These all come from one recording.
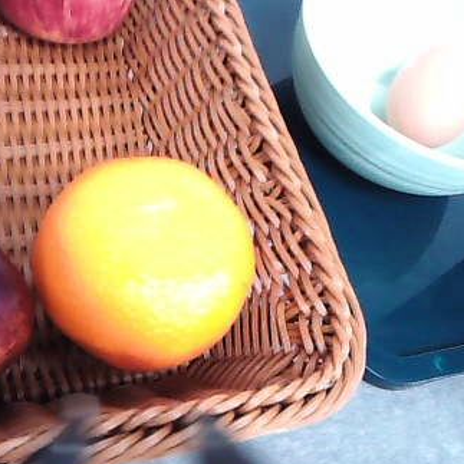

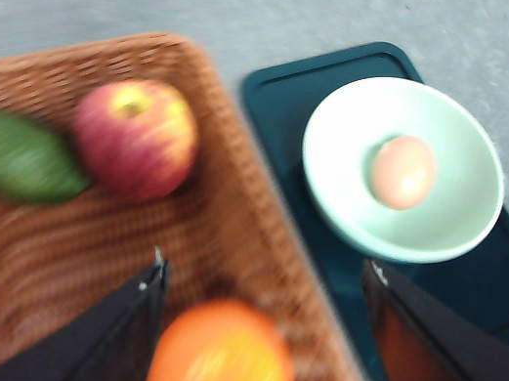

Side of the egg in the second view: right.
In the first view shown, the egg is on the right.
